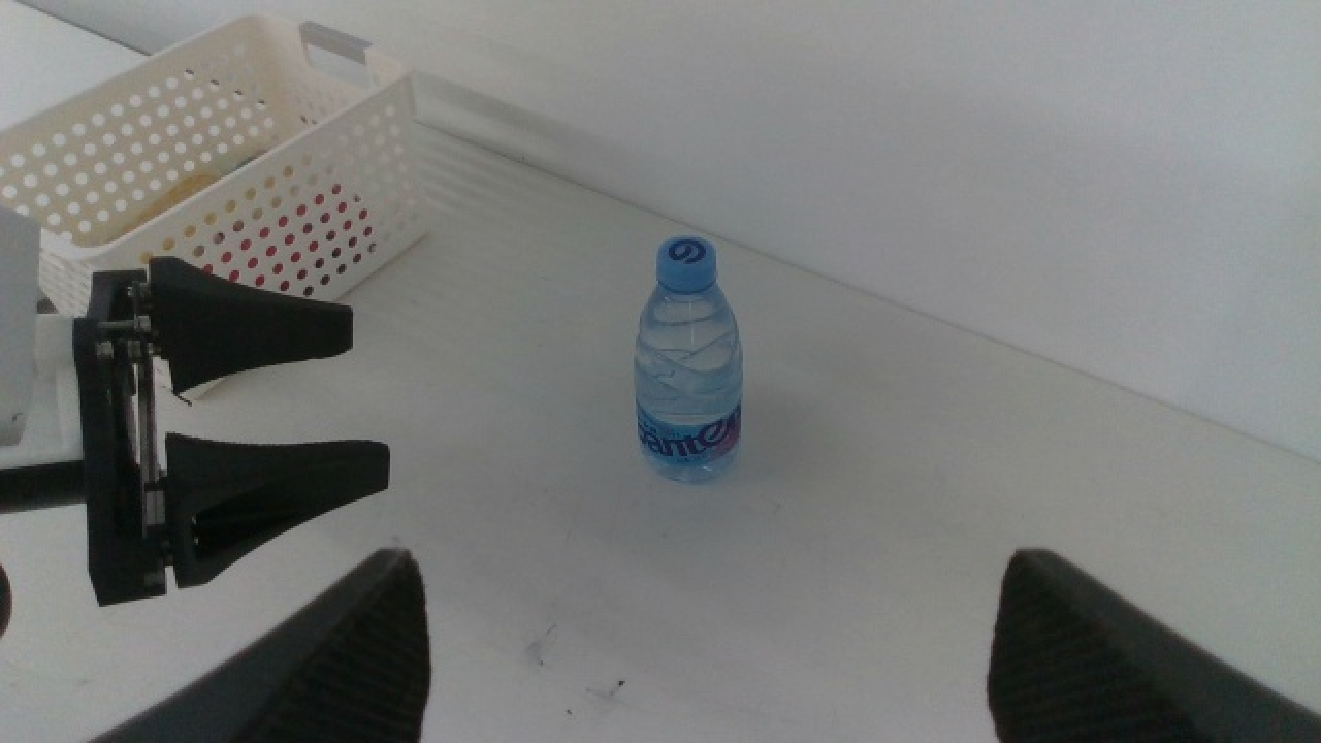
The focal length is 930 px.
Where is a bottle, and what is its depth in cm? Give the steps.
Pixel: (690, 349)
Edge pixels: (636, 359), (742, 359)
Size in the image = 742 - 636 = 106 px
Physical size ~ 6.0 cm
Distance from the camera = focal length * physical size / size in the image = 930 * 6.0 / 106 = 52.6 cm
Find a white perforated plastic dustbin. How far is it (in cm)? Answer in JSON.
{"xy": [131, 195], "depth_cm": 71.1}
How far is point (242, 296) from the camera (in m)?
0.363
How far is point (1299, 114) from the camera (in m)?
0.481
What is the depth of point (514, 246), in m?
0.761
